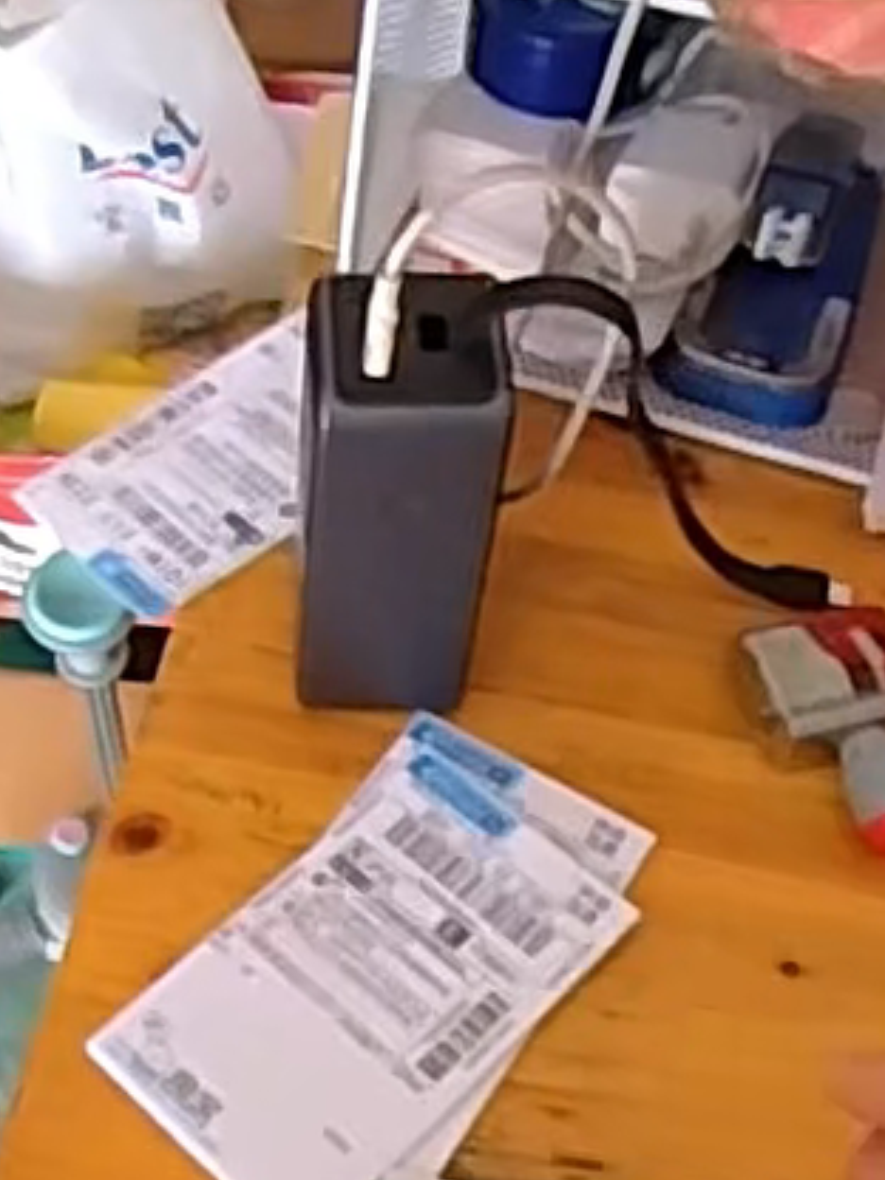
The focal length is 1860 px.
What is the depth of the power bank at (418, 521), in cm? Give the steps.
Endpoints: (413, 272), (393, 711)
True span ≈ 11.7 cm
Apparent span = sqrt((413 - 393)^2 + (711 - 272)^2) = 439 px
Distance from the camera = focal length * true span / apparent span = 1860 * 11.7 / 439 = 49.6 cm
